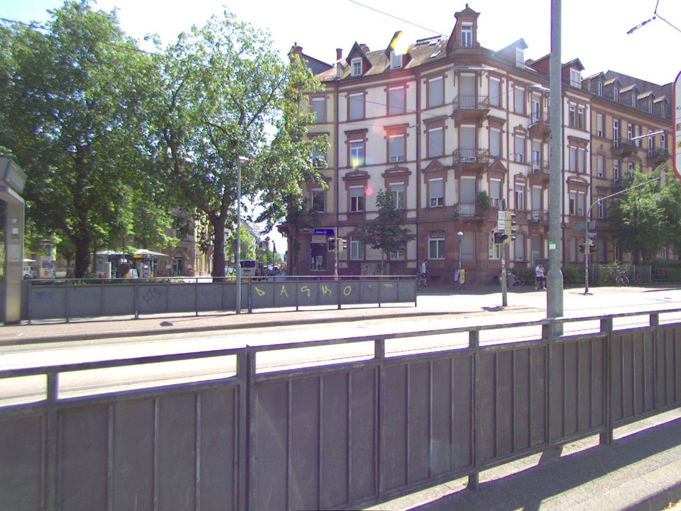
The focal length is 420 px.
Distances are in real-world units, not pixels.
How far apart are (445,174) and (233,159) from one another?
2191cm

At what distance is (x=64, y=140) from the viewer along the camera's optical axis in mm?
17252

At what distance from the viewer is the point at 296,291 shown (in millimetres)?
12496

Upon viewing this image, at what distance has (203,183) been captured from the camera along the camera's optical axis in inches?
869

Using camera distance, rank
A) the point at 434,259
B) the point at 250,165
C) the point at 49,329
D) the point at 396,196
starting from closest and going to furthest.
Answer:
the point at 49,329 → the point at 250,165 → the point at 434,259 → the point at 396,196

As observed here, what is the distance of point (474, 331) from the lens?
362 inches

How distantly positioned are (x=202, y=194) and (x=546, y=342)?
18.0 metres

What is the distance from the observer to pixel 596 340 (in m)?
7.99

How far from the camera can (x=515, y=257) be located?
32061 millimetres

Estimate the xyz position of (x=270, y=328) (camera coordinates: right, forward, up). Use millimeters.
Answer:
(-1602, 9569, -1603)

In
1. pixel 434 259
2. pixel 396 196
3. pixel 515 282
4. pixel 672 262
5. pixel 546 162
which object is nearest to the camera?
pixel 546 162

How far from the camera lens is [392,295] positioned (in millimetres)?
13923

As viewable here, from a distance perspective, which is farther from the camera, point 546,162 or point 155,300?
point 155,300

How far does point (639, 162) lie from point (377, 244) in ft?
95.6

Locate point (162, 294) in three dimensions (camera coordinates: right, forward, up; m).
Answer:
(-4.52, 10.70, -0.96)

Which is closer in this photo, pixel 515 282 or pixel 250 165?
pixel 250 165

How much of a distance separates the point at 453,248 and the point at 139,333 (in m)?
24.7

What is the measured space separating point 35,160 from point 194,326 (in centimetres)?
1178

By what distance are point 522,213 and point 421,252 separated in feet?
28.9

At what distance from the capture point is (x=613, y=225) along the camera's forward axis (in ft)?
128

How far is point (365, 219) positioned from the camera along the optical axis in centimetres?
2811

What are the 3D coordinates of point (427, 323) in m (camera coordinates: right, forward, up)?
(2.13, 10.22, -1.60)

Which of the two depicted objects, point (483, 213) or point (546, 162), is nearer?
point (546, 162)
